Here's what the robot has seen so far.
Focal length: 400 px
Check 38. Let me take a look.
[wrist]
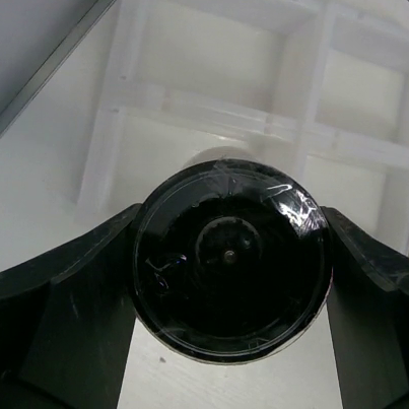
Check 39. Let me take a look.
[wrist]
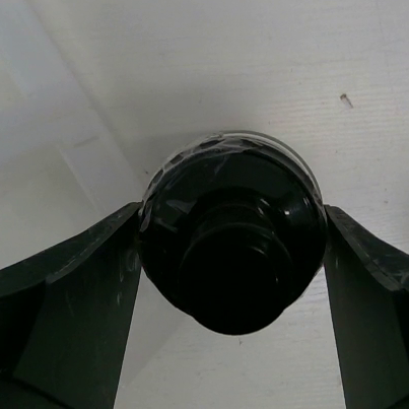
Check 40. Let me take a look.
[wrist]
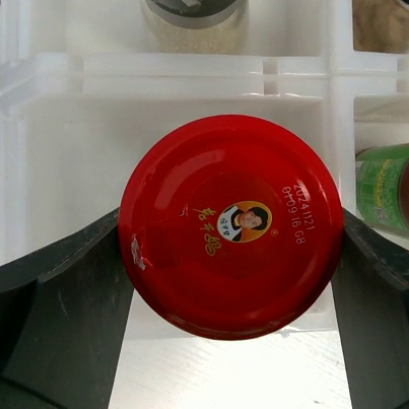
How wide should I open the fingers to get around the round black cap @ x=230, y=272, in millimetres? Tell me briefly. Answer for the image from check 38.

59 millimetres or so.

